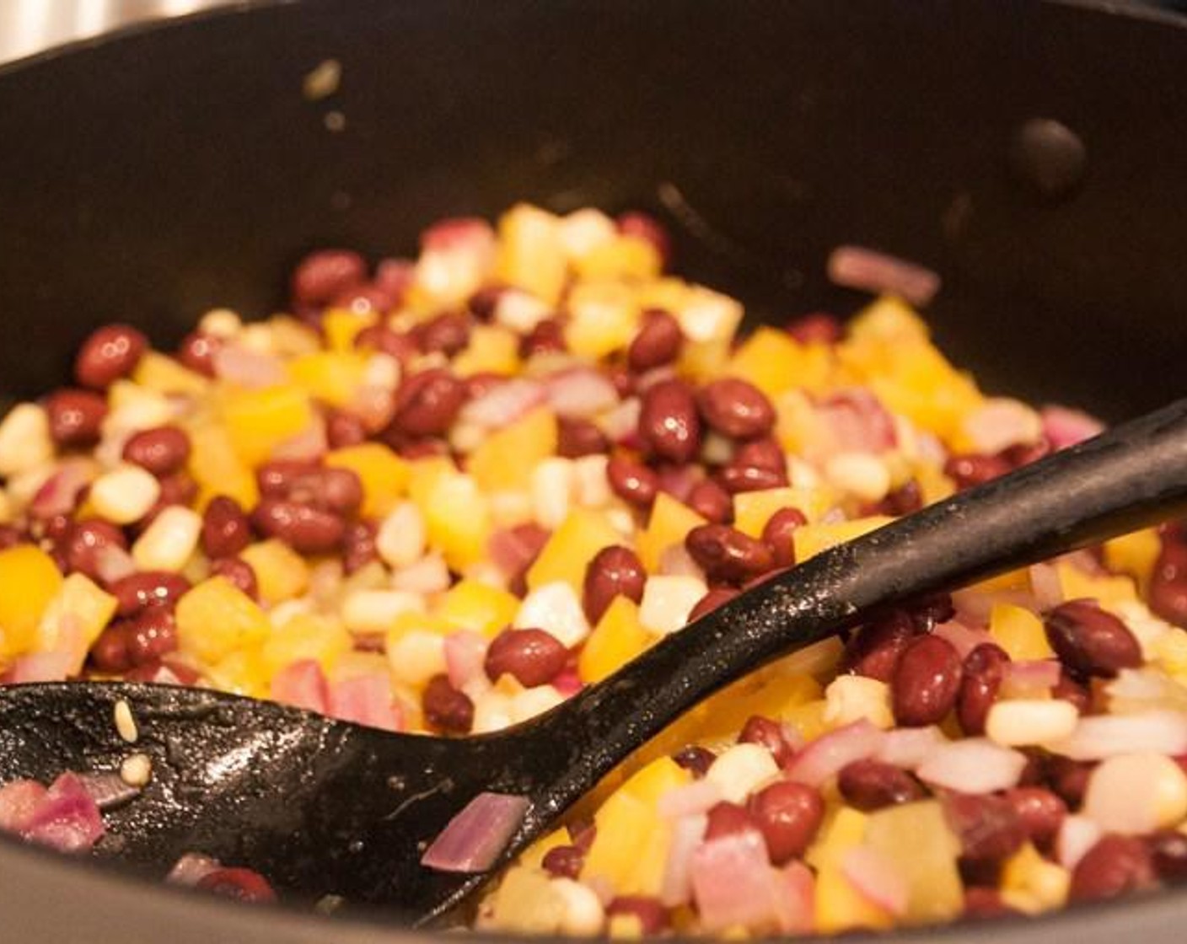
**Work out how far the yellow pepper cube at column 218, row 621 is from the camera's viewpoint.
Options: 19 centimeters | 37 centimeters | 71 centimeters | 136 centimeters**
37 centimeters

**Give the depth of the white onion piece at column 972, row 766 relative to the camera.
Options: 32 centimeters | 62 centimeters**
32 centimeters

**From the yellow pepper cube at column 218, row 621, how far is the white onion piece at column 972, row 766?
Options: 21 centimeters | 68 centimeters | 38 centimeters | 11 centimeters**
11 centimeters

